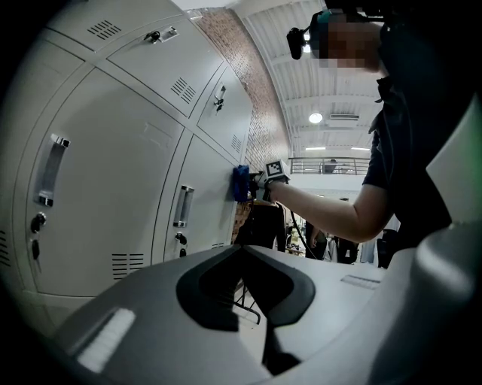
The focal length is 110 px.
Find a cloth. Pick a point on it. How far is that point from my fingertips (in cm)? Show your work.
Where the fingertips would meet: pixel (248, 243), depth ≈ 11.0 cm
Cloth: pixel (240, 183), depth ≈ 48.0 cm
Ahead = object depth - fingertip depth = 48.0 - 11.0 = 37.0 cm
Right of the fingertips ≈ -0.9 cm
Down from the fingertips ≈ -8.5 cm
Distance = √(ahead² + right² + down²) = √(37.0² + (-0.9)² + (-8.5)²) = 38.0 cm
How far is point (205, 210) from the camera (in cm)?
34.2
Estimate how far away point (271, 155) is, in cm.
247.9
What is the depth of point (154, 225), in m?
0.21
